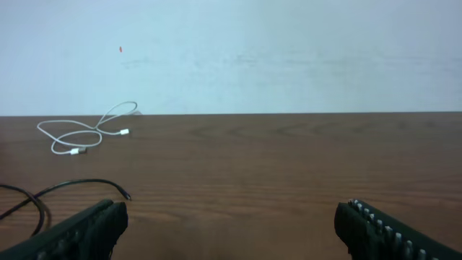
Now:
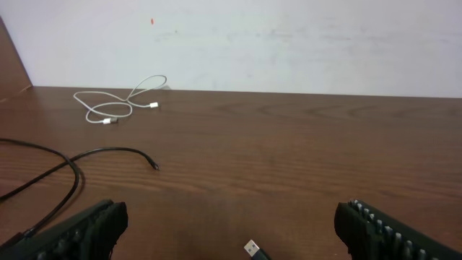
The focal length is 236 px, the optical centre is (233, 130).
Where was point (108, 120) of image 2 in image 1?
[76, 150]
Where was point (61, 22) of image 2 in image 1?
[23, 50]
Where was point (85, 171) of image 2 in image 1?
[51, 207]
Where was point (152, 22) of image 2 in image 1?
[121, 51]
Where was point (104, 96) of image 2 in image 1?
[71, 124]
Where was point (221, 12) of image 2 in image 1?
[189, 40]
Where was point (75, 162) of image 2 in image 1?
[39, 199]
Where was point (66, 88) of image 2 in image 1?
[29, 117]
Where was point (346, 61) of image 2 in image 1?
[307, 82]
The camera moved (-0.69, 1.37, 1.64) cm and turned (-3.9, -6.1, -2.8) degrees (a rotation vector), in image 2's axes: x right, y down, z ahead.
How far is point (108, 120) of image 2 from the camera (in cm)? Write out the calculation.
Same point in image 1: (76, 150)
Lens distortion: small
With the camera's turn undone = (76, 150) rotated by (3.9, 6.1, 2.8) degrees = (110, 127)
Parallax in y = 127 - 120 = 7 px, too small to triangulate
Depth ~ 47.0 cm
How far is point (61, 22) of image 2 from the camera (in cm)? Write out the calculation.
Same point in image 1: (23, 50)
Lens distortion: small
With the camera's turn undone = (23, 50) rotated by (3.9, 6.1, 2.8) degrees = (64, 30)
Parallax in y = 30 - 22 = 8 px, too small to triangulate
Depth ~ 53.8 cm
